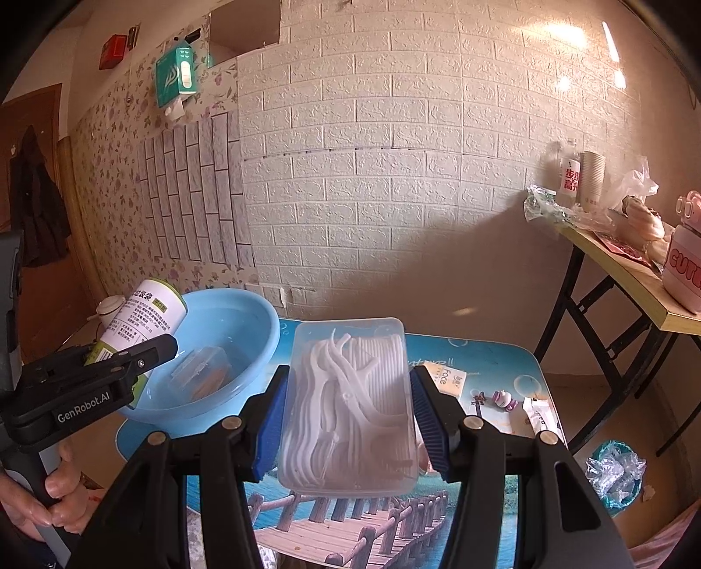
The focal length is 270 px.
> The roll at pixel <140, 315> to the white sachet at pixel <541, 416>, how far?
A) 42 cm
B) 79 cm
A
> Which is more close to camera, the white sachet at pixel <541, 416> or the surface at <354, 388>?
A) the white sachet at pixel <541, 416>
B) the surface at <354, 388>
B
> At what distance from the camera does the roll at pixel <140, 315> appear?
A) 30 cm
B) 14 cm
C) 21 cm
B
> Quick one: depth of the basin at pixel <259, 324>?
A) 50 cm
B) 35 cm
B
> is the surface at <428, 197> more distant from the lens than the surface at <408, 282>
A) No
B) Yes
A
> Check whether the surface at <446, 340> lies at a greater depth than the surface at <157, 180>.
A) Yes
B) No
B
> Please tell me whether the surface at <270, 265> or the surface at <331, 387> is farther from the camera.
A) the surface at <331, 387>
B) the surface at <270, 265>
B
